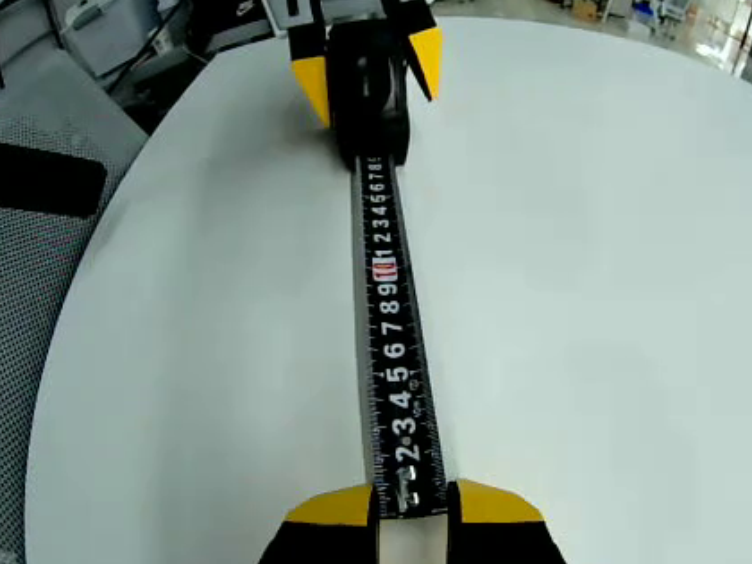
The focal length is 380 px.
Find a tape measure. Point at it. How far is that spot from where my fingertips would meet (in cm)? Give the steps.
Where the fingertips would meet: at (426, 471), depth: about 12.5 cm
Tape measure: at (407, 473), depth: about 11.6 cm
Forward = object depth - fingertip depth = 11.6 - 12.5 = -0.9 cm
Right of the fingertips: about -0.7 cm
Down from the fingertips: about -0.4 cm
Distance = sqrt(forward^2 + right^2 + down^2) = sqrt((-0.9)^2 + (-0.7)^2 + (-0.4)^2) = 1.2 cm
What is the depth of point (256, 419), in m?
0.139
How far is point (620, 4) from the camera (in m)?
2.800
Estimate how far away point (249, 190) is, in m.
0.219
